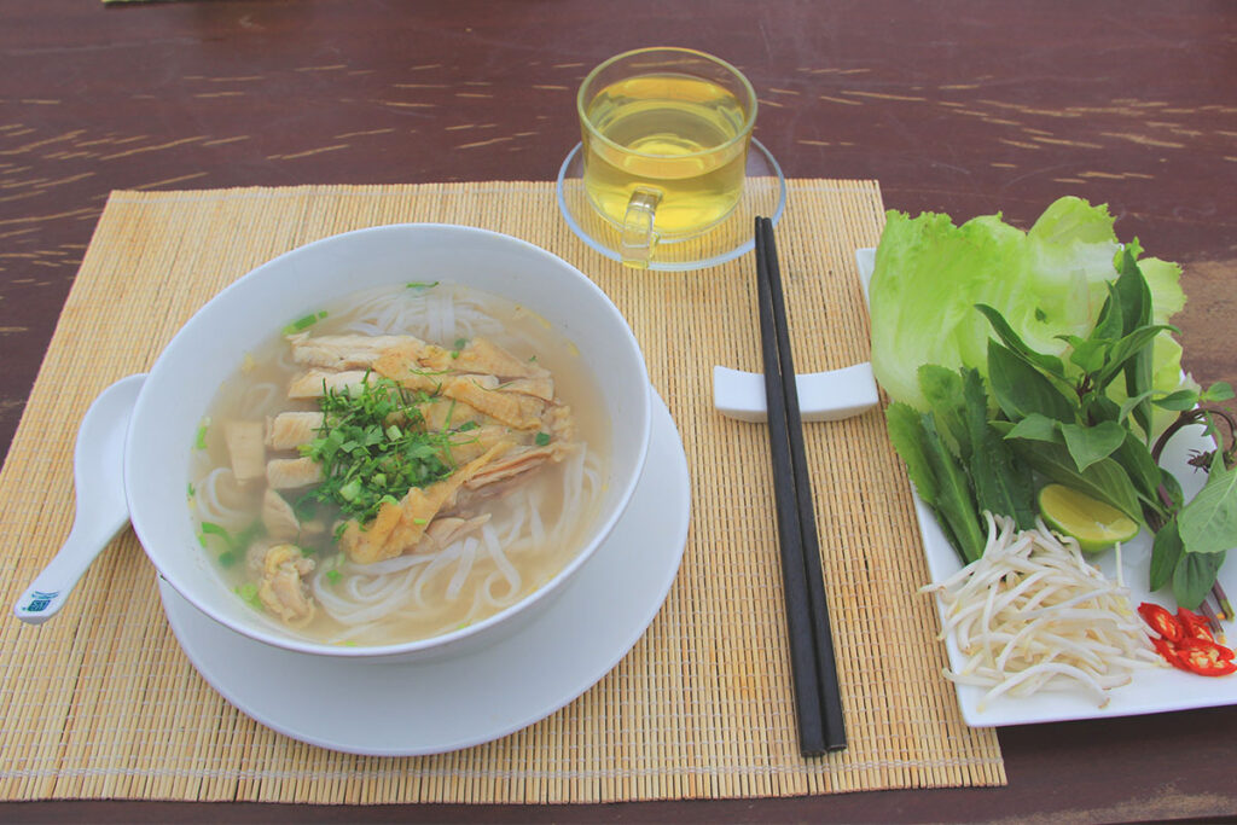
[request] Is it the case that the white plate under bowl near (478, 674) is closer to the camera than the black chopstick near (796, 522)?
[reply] yes
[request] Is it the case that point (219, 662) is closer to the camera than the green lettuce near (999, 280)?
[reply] yes
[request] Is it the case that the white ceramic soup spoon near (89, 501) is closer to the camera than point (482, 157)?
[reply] yes
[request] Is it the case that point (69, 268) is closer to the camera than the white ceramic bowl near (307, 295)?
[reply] no
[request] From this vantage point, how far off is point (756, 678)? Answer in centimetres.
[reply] approx. 40.1 centimetres
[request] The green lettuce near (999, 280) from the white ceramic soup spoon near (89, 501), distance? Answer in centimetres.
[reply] approx. 37.2 centimetres
